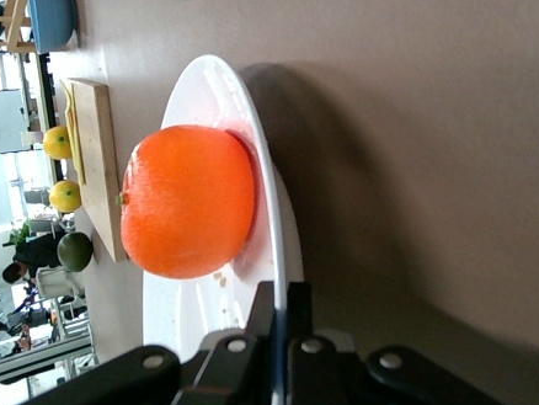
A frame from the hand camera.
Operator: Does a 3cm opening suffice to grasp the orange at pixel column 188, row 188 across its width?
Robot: No
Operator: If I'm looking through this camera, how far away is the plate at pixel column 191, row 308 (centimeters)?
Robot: Looks like 28.6cm.
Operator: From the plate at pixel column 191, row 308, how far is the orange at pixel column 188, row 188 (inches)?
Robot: 5.2in or so.
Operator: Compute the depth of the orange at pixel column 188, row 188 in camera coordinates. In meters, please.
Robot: The depth is 0.187m.
